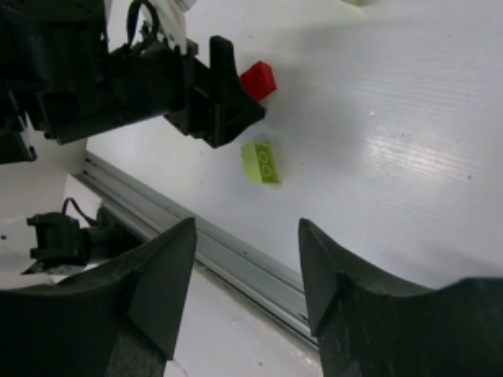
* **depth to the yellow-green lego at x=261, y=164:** 0.326 m
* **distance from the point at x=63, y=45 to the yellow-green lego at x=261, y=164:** 0.198 m
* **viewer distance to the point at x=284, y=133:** 0.337 m
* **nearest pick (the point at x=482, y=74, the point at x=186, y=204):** The point at x=482, y=74
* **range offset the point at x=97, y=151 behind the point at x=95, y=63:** 0.447 m
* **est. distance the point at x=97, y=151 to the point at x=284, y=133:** 0.478 m
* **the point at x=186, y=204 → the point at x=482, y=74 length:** 0.361 m
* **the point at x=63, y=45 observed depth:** 0.176 m
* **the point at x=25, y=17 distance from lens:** 0.160 m
